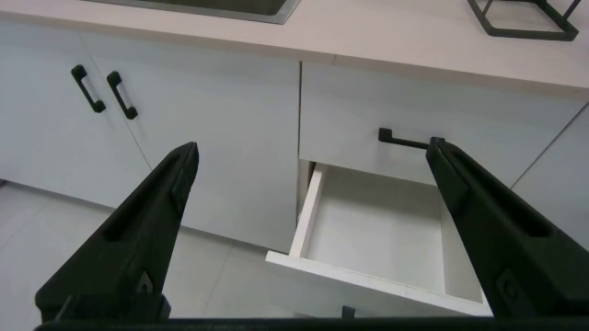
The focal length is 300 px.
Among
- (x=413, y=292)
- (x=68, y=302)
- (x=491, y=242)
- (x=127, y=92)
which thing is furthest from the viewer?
(x=127, y=92)

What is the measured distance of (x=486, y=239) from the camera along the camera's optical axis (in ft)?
0.31

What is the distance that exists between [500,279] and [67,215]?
54.01 inches

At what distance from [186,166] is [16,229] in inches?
54.37

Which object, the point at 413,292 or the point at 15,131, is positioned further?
the point at 15,131

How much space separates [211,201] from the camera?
0.81 meters

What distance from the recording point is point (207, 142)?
63.1 centimetres

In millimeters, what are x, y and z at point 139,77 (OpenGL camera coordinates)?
(-284, 172, -553)

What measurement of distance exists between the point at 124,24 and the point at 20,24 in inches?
9.09

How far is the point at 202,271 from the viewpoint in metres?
0.97

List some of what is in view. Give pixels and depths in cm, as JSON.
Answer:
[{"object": "pulled-out drawer", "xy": [377, 229], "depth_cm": 69.1}]

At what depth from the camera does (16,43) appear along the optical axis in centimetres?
57.8

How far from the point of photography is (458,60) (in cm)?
39.8

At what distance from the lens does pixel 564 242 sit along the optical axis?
77mm

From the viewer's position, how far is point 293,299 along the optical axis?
0.55 m

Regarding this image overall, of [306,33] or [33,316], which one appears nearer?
[306,33]

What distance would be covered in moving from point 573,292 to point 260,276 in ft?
3.17

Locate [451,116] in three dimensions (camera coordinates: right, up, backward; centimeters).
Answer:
(23.5, 8.2, -44.8)
